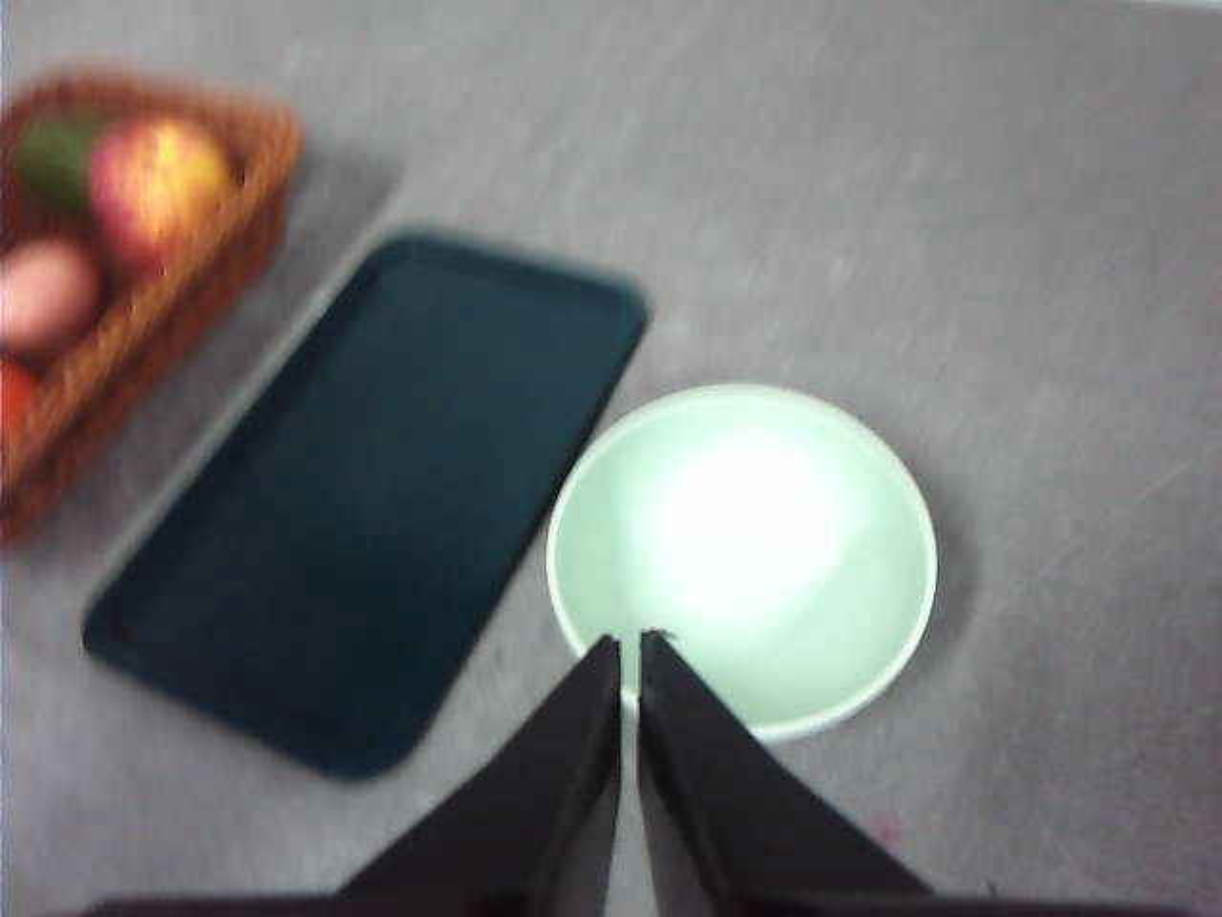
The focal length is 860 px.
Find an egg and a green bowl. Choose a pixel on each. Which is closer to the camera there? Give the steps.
Egg: pixel (48, 276), depth ≈ 42.7 cm
Green bowl: pixel (739, 520), depth ≈ 36.9 cm
Depths: 36.9 < 42.7
Closer: green bowl
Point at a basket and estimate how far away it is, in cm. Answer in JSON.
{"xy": [159, 314], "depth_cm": 39.5}
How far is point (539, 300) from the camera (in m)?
0.442
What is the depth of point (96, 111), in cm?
48.7
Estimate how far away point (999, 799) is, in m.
0.305
